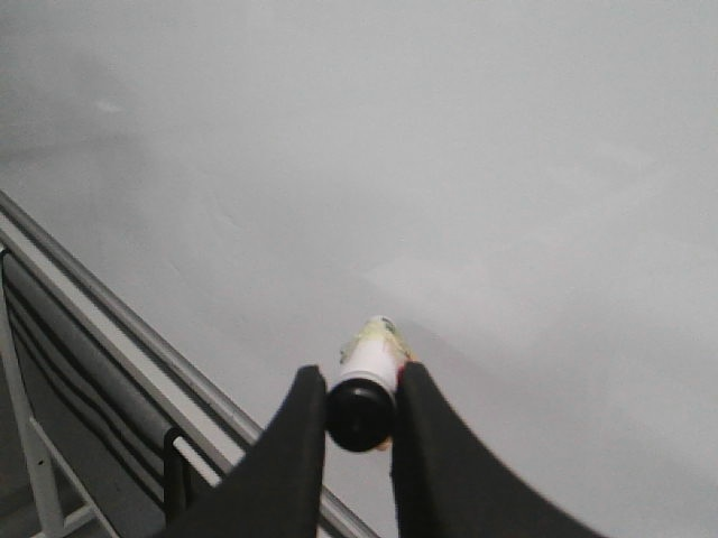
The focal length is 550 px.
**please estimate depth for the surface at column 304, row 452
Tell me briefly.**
It's roughly 80 millimetres from the lens.

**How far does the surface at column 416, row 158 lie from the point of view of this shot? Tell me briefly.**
About 228 millimetres from the camera.

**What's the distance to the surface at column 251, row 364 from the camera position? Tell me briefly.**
Maybe 365 millimetres.

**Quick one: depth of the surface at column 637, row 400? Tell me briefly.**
The surface at column 637, row 400 sits about 196 millimetres away.

